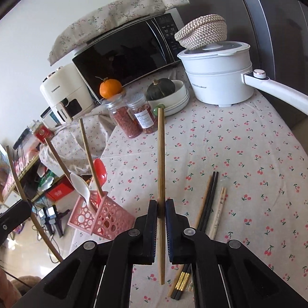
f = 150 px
What's the distance between the spot at pixel (x=46, y=106) and the dark squash near (x=161, y=89)?
A) 114.8 inches
B) 62.1 inches
C) 33.6 inches
D) 18.2 inches
C)
Relative to the camera, is the pink basket near (x=104, y=218) nearer than the orange near (x=110, y=88)?
A) Yes
B) No
A)
please estimate depth for the dark squash near (x=161, y=89)
A) 17.2 inches
B) 26.7 inches
A)
Which has the larger depth value, the white electric pot near (x=218, y=78) or the spot at pixel (x=46, y=106)?
A) the spot at pixel (x=46, y=106)
B) the white electric pot near (x=218, y=78)
A)
